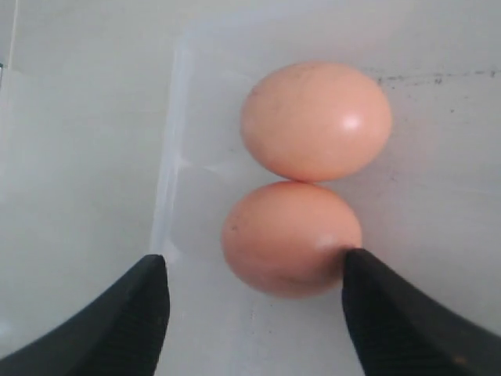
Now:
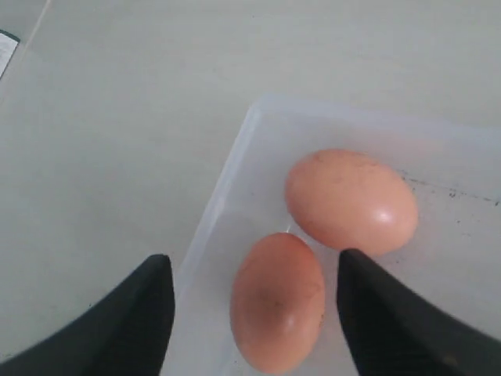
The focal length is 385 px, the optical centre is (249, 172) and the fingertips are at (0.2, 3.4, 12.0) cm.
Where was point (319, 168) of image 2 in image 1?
[257, 101]
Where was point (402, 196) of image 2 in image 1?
[358, 92]
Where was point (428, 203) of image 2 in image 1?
[412, 99]
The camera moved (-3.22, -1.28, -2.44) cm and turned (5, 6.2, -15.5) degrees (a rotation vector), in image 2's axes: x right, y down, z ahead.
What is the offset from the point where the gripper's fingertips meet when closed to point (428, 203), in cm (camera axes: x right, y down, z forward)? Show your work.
Same point in image 1: (412, 99)
Lens distortion: small
Without the rotation = (412, 99) rotated by (-5, -6.2, 15.5) degrees = (373, 174)
Parallax in x = 373 − 428 = -55 px
Pixels from centre = 373 − 249 = 124 px
Depth = (focal length × move right − pixels from centre × move ahead) ÷ parallax = (385 × (-3.22) − 124 × (-2.44)) ÷ (-55) = (-1239.7 − (-302.56)) ÷ (-55) = -937.14 ÷ (-55) = 17.0 cm
Right of the camera = (x − centre x) × depth ÷ focal length = (428 − 249) × 17.0 ÷ 385 = 7.9 cm
Down from the camera = (y − centre y) × depth ÷ focal length = (203 − 172) × 17.0 ÷ 385 = 1.4 cm
From the fingertips = (right, down, depth) − fingertips = (7.9, 1.4, 17.0) − (0.2, 3.4, 12.0) = (7.7, -2.0, 5.0) cm
Would closing now pinch that exact spot? no
